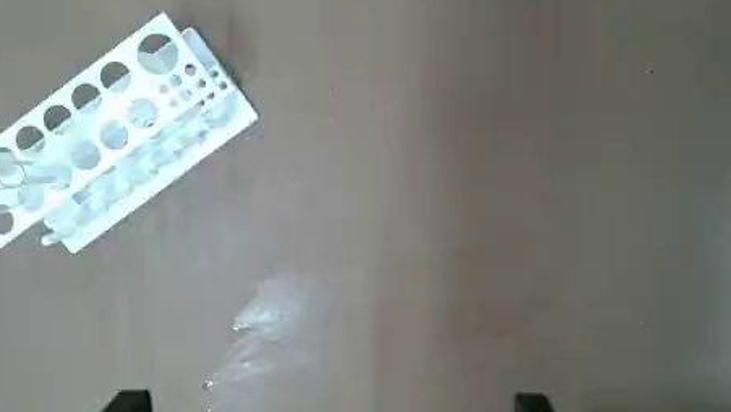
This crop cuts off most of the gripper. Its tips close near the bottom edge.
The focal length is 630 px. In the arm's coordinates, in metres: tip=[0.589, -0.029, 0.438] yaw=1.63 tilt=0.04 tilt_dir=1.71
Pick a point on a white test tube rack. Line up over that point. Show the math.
White test tube rack: at (91, 153)
Where the gripper would land: (353, 196)
Gap right in the image: about -0.202 m
Gap up in the image: about 0.046 m
Image right, in the arm's axes = (cos(yaw), sin(yaw)) = (cos(1.63), sin(1.63)) = (-0.059, 0.998)
Image up, in the arm's axes = (-sin(yaw), cos(yaw)) = (-0.998, -0.059)
Move = gap right * image right + gap up * image up = -0.202 * (-0.059, 0.998) + 0.046 * (-0.998, -0.059) = (-0.034, -0.204) m
Target = tip + move = (0.589, -0.029) + (-0.034, -0.204) = (0.555, -0.233) m
Distance to move = sqrt((-0.034)^2 + (-0.204)^2) = 0.207 m
Lined up already (within 0.02 m)? 0.207 >= 0.02, so no
